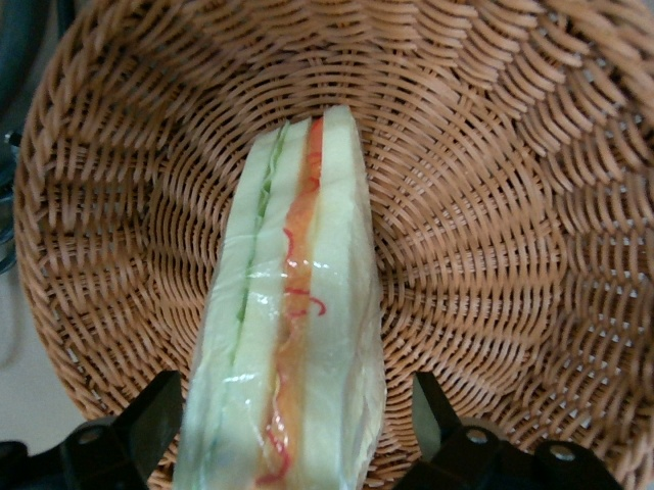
Given 30 cm, is pixel 398,86 nearer the camera than that?
Yep.

Where in the image do you see the round reddish-brown wicker basket, and how far from the camera (in centimeters)?
489,204, 17.6 cm

Now determine: the sandwich near 297,338 or pixel 294,144, which is farther from the camera?
Pixel 294,144.

Next, the distance between pixel 237,89 and the ruler near 408,346. I need it in centimeters.
I don't see the ruler anywhere in the frame.

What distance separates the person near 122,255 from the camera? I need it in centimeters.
I don't see the person anywhere in the frame.

